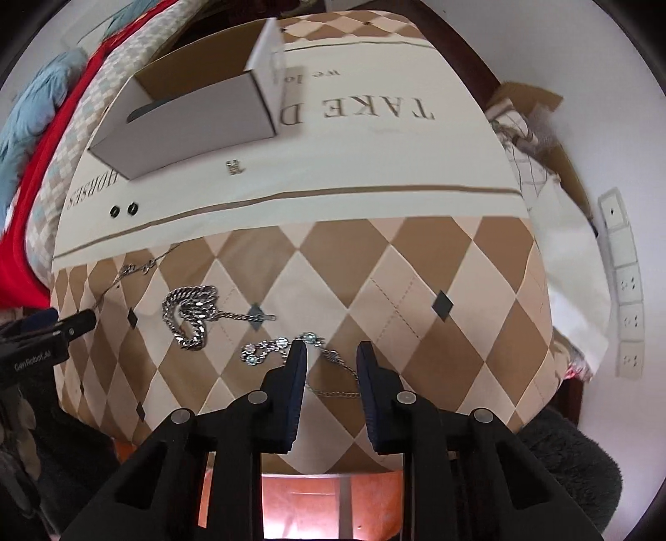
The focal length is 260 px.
> What's the range from the camera to the point at 344,326? Roughly is fine.
156 mm
> distance the point at 249,279 and the point at 344,326
Roughly is fine.
70 mm
> Less than 200 mm from the camera: is that where the point at 523,127 is? Reply YES or NO.
NO
> How much distance separates the camera from the point at 249,279? Roughly is fine.
167 mm
